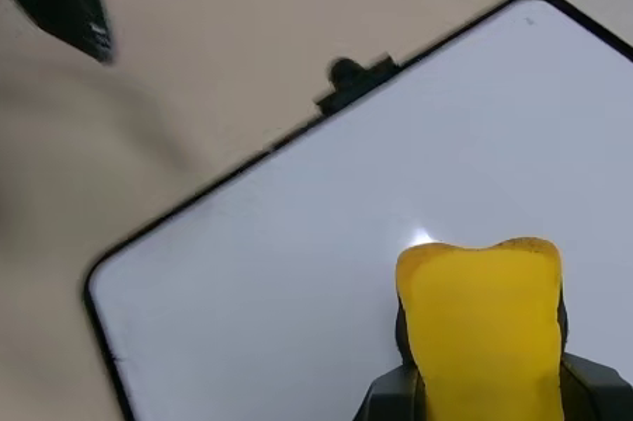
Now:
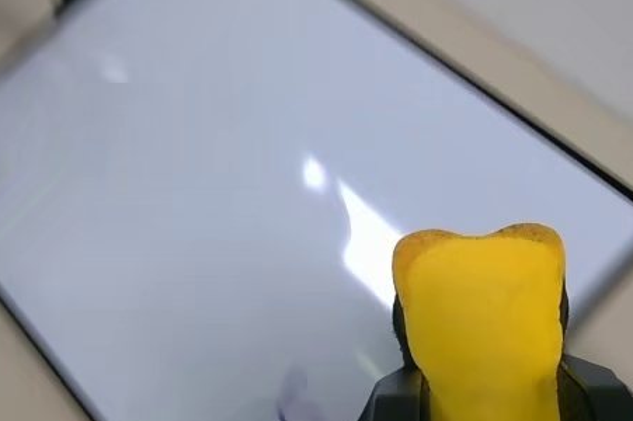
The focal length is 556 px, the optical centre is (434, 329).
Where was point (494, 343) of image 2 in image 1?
moved
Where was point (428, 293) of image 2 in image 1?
moved
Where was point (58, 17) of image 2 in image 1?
[329, 110]
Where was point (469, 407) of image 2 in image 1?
moved
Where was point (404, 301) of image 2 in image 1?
moved
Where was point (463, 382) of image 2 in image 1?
moved
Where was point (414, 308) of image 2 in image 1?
moved
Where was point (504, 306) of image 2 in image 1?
moved
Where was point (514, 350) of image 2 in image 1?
moved
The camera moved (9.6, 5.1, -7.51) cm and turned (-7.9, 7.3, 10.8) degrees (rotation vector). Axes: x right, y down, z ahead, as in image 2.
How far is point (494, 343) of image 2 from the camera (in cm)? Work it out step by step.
Match in image 1: it moved, so can't triangulate
Estimated depth: about 9.2 cm
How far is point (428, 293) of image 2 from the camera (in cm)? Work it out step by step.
Match in image 1: it moved, so can't triangulate
Estimated depth: about 9.5 cm
